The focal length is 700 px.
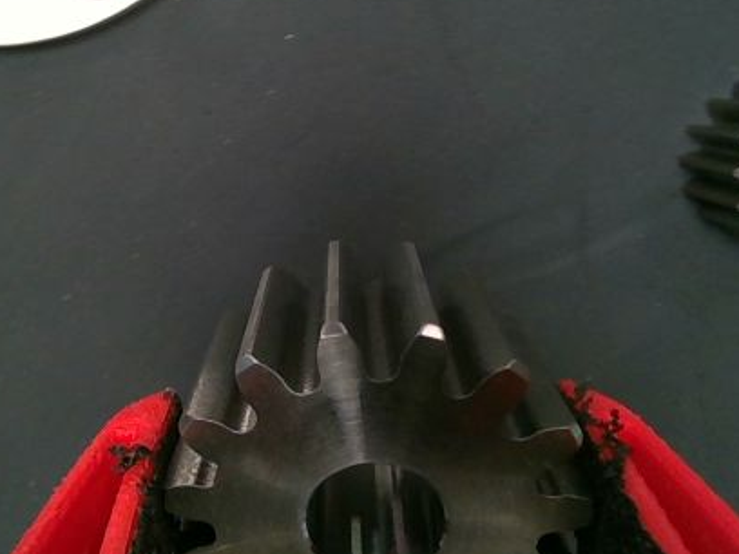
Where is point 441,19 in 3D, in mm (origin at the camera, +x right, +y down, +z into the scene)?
(18, -67, 177)

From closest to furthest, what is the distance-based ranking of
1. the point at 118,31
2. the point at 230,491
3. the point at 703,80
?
the point at 230,491 < the point at 118,31 < the point at 703,80

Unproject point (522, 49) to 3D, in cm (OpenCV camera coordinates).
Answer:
(4.0, -6.0, 18.2)

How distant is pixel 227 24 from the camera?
169 mm

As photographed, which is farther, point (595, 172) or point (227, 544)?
point (595, 172)

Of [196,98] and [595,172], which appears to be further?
[595,172]

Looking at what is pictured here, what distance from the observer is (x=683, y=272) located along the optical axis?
0.677 ft

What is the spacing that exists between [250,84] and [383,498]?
120mm

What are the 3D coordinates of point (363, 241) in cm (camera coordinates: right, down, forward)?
(-0.2, -1.0, 19.2)

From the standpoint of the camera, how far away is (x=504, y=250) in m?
0.199

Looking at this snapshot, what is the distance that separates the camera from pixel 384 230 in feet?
0.631

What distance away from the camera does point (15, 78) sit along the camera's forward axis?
16.4 cm

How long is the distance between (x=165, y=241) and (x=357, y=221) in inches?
2.06

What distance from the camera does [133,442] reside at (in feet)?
0.255

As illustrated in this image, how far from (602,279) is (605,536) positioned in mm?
133

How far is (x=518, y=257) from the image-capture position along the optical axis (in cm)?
20.0

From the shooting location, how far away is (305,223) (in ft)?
0.617

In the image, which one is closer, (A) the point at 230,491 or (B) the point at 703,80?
(A) the point at 230,491

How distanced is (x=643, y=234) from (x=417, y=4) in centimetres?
9.1

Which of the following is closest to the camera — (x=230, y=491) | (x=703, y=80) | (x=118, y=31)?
(x=230, y=491)

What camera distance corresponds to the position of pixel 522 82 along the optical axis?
18.5cm
